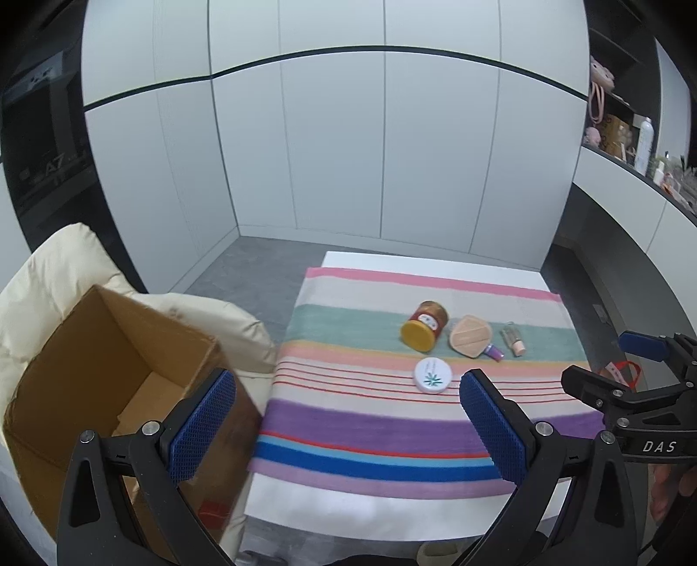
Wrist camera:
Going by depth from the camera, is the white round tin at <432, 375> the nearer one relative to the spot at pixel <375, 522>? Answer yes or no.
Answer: No
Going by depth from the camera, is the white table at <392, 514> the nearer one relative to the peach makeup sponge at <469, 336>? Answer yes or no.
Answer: Yes
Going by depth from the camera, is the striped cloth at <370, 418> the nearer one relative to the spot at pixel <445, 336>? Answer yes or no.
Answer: Yes
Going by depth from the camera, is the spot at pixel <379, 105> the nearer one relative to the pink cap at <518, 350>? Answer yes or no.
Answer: No
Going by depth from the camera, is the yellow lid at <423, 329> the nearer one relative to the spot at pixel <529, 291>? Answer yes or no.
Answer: Yes
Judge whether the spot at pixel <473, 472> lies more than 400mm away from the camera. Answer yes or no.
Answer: No
